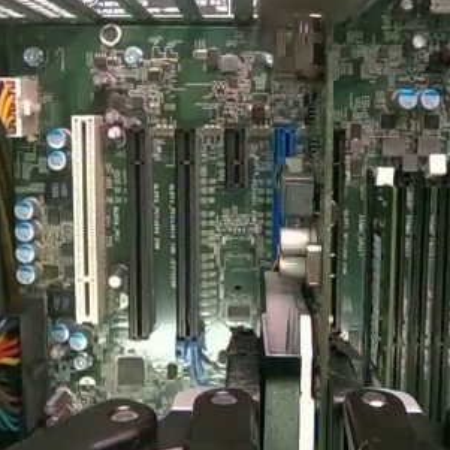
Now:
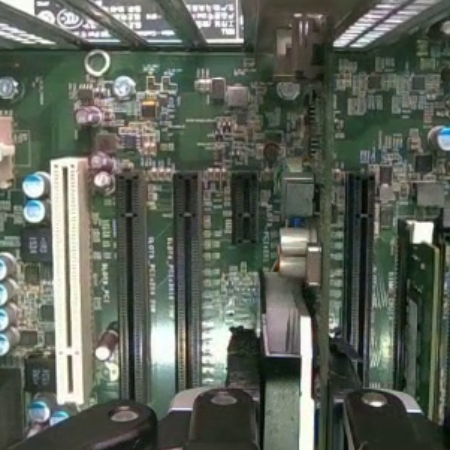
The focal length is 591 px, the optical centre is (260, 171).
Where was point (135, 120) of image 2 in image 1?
[142, 84]
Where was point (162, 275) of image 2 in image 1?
[165, 217]
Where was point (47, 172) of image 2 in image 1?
[67, 128]
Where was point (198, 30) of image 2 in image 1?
[196, 6]
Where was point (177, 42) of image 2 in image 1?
[178, 17]
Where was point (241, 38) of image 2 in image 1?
[232, 14]
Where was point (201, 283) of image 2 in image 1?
[198, 223]
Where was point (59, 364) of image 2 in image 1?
[77, 290]
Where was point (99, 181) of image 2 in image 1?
[112, 134]
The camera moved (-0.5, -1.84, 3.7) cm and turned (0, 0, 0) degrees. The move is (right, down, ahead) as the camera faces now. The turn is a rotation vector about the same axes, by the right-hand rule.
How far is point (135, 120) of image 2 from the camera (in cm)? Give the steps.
Same point in image 1: (142, 84)
Lens distortion: small
Corrected for the turn = (142, 84) rotated by (0, 0, 0) degrees = (142, 84)
Shift in y = 84 − 120 = -36 px
Pixels from centre = 84 − 171 = -87 px
Depth = (focal length × move down − pixels from centre × move ahead) / shift = (591 × (-1.84) − (-87) × 3.7) / (-36) = (-1087.44 − (-321.9)) / (-36) = -765.54 / (-36) = 21.3 cm
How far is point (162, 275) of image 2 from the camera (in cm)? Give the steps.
Same point in image 1: (165, 217)
Lens distortion: small
Corrected for the turn = (165, 217) rotated by (0, 0, 0) degrees = (165, 217)
Shift in y = 217 − 275 = -58 px
Pixels from centre = 217 − 171 = 46 px
Depth = (focal length × move down − pixels from centre × move ahead) / shift = (591 × (-1.84) − 46 × 3.7) / (-58) = (-1087.44 − 170.2) / (-58) = -1257.64 / (-58) = 21.7 cm
